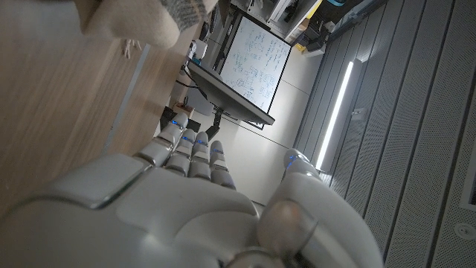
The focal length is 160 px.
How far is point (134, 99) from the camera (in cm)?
31.3
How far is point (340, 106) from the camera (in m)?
1.832
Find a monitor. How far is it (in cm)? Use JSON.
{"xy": [223, 95], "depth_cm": 63.6}
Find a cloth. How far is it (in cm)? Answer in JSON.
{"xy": [141, 18], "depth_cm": 12.4}
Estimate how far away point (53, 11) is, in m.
0.127
